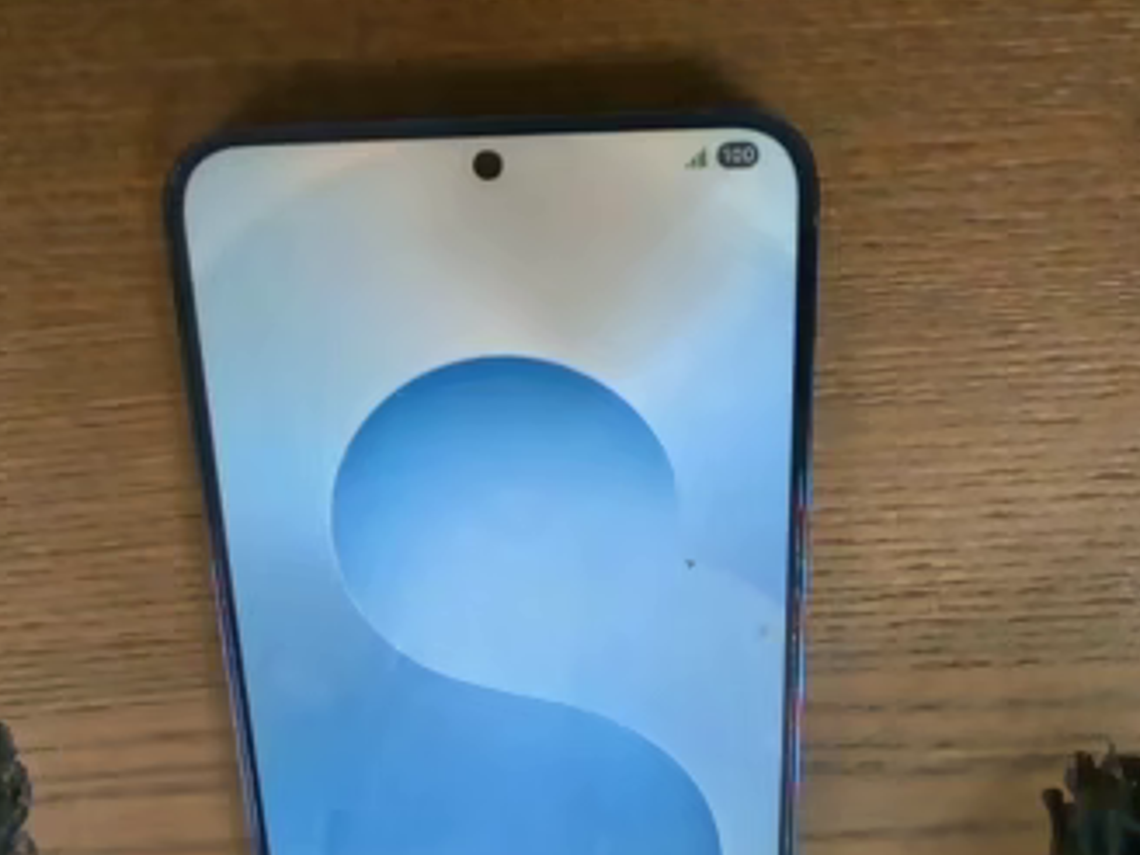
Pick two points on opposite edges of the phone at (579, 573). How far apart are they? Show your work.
Real span: about 7.6 cm
Edge pixels: (217, 573), (804, 573)
Span in the image = 804 - 217 = 587 px
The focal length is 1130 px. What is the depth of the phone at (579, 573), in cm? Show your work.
Distance from the camera = focal length * real span / span in the image = 1130 * 7.6 / 587 = 14.6 cm
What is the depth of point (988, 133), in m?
0.14
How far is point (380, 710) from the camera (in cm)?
15.1
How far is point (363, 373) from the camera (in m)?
0.14
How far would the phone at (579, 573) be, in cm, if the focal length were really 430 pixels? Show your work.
Distance from the camera = focal length * real span / span in the image = 430 * 7.6 / 587 = 5.6 cm
